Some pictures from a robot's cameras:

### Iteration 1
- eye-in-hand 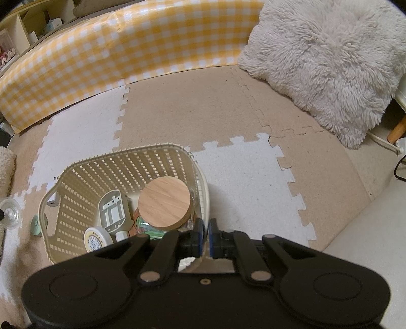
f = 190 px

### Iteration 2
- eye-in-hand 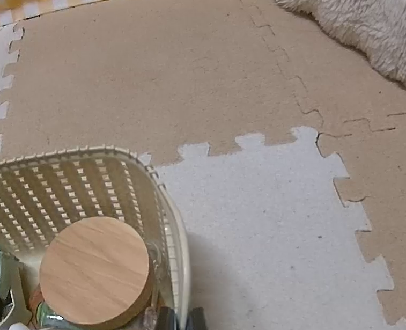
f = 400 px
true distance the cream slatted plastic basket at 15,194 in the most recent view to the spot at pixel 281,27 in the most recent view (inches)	13.3
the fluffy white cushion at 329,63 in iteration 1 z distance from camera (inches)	9.0
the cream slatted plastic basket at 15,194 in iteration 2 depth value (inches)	8.6
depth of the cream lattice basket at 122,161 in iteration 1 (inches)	8.5
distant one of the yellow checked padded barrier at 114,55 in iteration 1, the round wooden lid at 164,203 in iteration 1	yellow checked padded barrier
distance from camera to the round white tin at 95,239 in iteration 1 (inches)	8.2
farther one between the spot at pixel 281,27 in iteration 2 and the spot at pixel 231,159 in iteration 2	spot at pixel 281,27 in iteration 2
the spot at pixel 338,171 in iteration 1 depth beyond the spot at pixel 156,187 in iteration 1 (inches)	1.7
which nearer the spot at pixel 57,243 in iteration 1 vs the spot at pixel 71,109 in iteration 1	spot at pixel 57,243 in iteration 1
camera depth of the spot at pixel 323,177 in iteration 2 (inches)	11.9
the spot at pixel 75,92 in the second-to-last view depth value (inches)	16.5
